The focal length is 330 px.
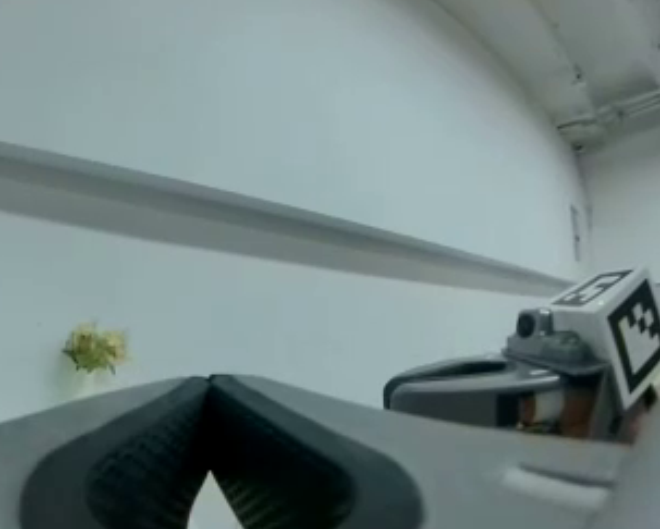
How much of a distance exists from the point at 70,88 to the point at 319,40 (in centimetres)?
95.8

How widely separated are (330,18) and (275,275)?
1.102 meters

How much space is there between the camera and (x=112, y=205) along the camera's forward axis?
0.779 metres

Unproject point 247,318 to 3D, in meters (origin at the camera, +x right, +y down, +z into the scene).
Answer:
(-0.262, 0.183, 1.059)

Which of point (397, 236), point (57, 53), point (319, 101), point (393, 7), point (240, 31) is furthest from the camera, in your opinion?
point (393, 7)

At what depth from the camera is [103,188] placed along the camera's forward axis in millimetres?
762

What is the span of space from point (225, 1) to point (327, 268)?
1.051m

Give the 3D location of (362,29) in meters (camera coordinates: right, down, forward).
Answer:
(0.217, -1.057, 1.345)

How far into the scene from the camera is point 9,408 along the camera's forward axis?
23.00 inches

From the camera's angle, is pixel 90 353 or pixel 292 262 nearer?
pixel 90 353

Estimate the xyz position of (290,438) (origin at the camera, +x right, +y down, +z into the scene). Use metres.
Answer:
(-0.008, 0.044, 0.080)

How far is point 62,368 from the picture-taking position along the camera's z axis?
0.687 meters

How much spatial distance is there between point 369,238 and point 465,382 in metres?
1.222

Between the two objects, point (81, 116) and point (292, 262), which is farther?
point (292, 262)

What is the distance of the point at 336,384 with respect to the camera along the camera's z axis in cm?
130.9

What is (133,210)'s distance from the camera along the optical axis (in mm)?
822

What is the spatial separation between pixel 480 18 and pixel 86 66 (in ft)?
8.760

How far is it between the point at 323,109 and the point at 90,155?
31.81 inches

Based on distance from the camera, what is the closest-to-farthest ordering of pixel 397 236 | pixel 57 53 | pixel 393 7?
pixel 57 53 < pixel 397 236 < pixel 393 7

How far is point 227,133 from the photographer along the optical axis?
0.867 m

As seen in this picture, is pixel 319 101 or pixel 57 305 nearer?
pixel 57 305

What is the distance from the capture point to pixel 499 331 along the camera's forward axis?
222.1 centimetres

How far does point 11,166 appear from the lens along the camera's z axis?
0.585 meters
